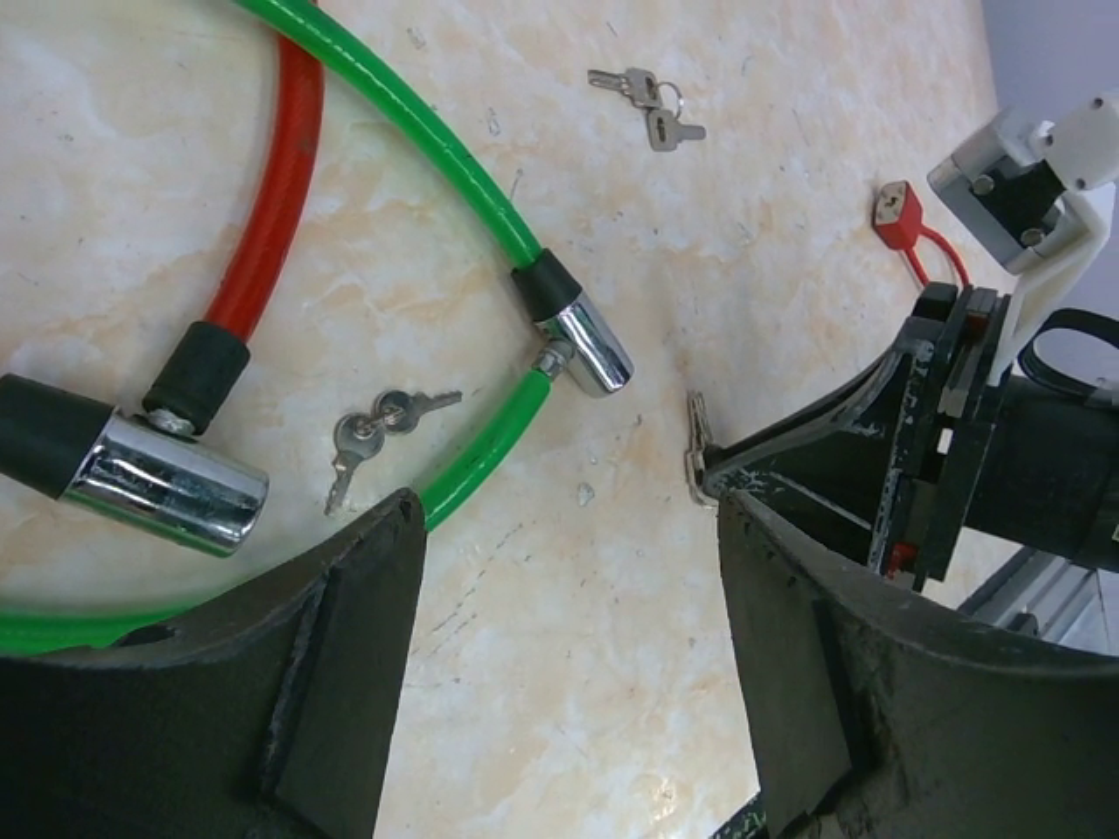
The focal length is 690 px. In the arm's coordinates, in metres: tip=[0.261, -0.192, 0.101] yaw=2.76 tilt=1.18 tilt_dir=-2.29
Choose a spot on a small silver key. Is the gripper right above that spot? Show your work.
Small silver key: pixel (639, 86)
Going straight down, the gripper lands at: (400, 521)
Error right in the image ≈ 0.100 m
Error up in the image ≈ 0.196 m
Image right, in the arm's axes = (cos(yaw), sin(yaw)) = (cos(2.76), sin(2.76)) = (-0.928, 0.372)
Image up, in the arm's axes = (-sin(yaw), cos(yaw)) = (-0.372, -0.928)
Move = error right × image right + error up × image up = 0.100 × (-0.928, 0.372) + 0.196 × (-0.372, -0.928) = (-0.166, -0.145) m
New position = tip + move = (0.261, -0.192) + (-0.166, -0.145) = (0.095, -0.337) m
Distance to move = √((-0.166)² + (-0.145)²) = 0.220 m
Lined up (within 0.02 m)? 0.220 ≥ 0.02, so no
